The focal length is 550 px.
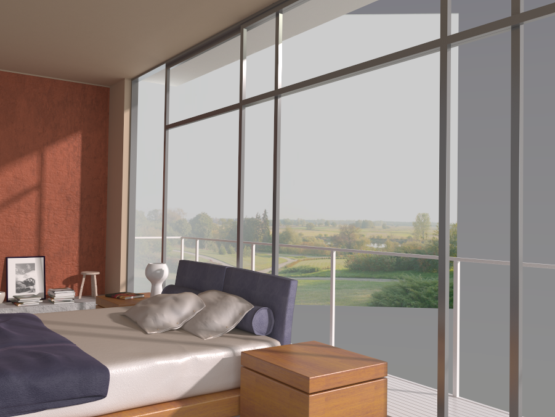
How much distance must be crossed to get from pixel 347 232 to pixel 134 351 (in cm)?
2096

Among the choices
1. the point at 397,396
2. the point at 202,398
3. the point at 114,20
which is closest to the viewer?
the point at 202,398

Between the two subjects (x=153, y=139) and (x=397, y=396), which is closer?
(x=397, y=396)

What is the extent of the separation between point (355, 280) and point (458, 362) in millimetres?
19881

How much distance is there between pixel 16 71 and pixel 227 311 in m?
4.94

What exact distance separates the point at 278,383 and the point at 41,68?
18.0 feet

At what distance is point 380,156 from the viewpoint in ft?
77.8

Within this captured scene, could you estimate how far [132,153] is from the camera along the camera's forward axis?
714 cm

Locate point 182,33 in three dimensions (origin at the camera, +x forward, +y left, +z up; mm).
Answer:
(5347, 933, 1724)

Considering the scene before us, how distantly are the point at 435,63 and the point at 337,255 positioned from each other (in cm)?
931

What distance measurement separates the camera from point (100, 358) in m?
2.97

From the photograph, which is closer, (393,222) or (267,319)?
(267,319)

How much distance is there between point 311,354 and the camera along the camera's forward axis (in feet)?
10.4

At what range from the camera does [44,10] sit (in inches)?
189

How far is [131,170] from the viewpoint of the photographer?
713 centimetres

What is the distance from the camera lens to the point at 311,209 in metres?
23.8

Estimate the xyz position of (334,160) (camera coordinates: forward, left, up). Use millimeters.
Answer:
(23842, -2468, 2108)

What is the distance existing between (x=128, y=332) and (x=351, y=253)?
2053cm

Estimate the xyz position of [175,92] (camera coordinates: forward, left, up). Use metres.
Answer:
(24.30, 4.54, 5.16)

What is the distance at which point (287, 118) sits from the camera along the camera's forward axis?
2400cm

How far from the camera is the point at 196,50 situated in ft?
19.0

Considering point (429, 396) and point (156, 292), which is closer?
point (429, 396)

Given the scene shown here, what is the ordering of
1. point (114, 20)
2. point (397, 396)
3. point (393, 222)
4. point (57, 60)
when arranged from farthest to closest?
point (393, 222), point (57, 60), point (114, 20), point (397, 396)
